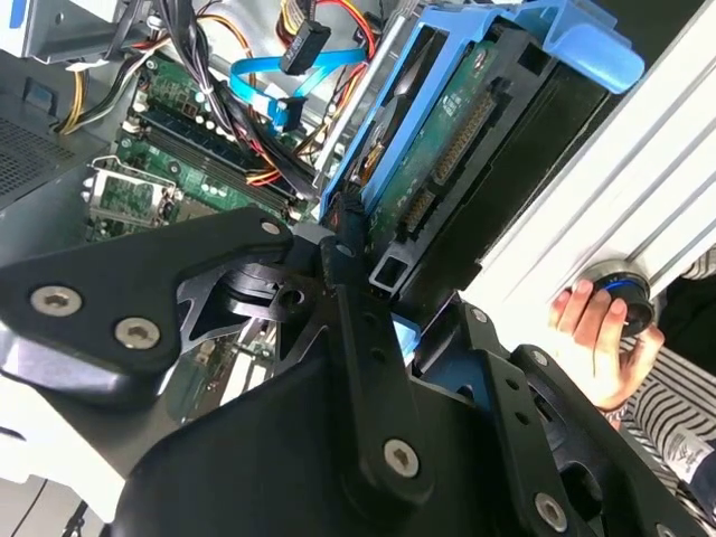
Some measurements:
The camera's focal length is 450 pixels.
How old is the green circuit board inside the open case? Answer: I can't tell the circuit board's age from the photo.
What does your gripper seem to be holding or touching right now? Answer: The gripper's black jaws are at the blue-framed computer part, but they hide the contact point, so I can't tell whether they're gripping it.
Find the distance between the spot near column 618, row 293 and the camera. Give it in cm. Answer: 41.8 centimeters
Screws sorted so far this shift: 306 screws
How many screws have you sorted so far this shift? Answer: 306 screws
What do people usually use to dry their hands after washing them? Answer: A towel
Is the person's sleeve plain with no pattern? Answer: No, it's striped.
